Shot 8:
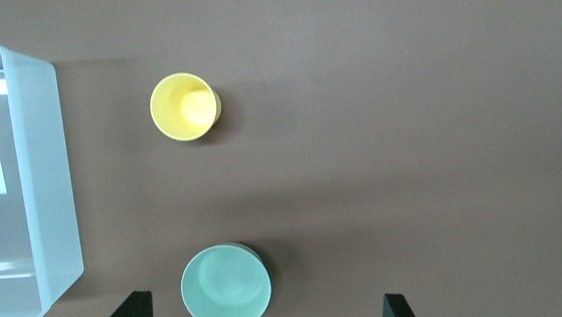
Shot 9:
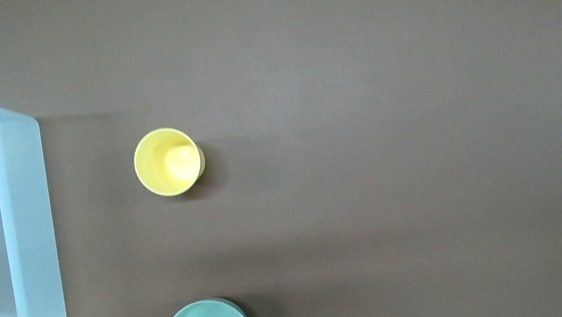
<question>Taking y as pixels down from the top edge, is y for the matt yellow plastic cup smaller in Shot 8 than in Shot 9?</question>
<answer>yes</answer>
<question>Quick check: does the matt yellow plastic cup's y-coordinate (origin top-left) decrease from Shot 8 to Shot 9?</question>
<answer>no</answer>
